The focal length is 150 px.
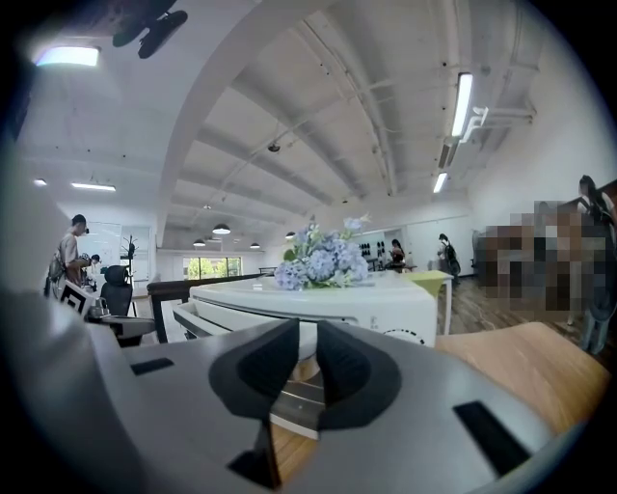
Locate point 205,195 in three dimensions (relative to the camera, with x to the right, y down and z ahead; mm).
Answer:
(-3763, -1923, 4359)

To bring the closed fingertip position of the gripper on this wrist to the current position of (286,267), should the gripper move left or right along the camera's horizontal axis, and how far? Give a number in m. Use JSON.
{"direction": "left", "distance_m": 0.024}

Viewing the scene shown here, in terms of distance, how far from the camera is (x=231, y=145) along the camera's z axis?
2.719m

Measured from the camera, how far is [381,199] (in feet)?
17.133

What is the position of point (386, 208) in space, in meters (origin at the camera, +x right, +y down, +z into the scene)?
(2.890, -1.556, 5.148)

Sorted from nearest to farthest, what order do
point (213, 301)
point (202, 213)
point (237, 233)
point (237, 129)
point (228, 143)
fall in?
point (213, 301) → point (237, 129) → point (228, 143) → point (202, 213) → point (237, 233)

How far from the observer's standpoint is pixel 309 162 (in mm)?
3703

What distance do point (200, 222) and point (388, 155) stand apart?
7.586 m

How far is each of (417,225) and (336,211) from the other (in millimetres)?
3253

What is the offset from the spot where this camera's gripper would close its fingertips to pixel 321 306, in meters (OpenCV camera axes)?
(0.017, 0.003, 0.031)

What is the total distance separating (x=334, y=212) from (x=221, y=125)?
4.964m

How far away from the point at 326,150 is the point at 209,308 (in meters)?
3.955

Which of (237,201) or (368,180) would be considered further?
(237,201)

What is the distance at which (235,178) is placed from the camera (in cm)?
399.9

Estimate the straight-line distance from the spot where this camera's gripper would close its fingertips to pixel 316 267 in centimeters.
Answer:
8.9

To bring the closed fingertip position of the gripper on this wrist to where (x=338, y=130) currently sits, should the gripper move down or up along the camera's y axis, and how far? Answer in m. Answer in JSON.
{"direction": "up", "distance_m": 2.521}

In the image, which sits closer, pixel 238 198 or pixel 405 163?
pixel 405 163

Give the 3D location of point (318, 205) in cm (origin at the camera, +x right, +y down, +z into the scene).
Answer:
(33.9, -201.4, 646.0)

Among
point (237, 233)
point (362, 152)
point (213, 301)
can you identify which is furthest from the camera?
point (237, 233)

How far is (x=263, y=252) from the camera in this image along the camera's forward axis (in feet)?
21.760

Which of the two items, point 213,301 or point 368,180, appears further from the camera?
point 368,180

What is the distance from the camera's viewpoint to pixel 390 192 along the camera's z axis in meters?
4.768

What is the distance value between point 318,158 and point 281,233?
13.438ft

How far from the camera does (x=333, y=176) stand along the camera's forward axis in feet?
13.139

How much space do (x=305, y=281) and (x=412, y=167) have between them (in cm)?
503.0

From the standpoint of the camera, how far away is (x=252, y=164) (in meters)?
3.325

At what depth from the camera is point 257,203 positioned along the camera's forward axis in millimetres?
5490
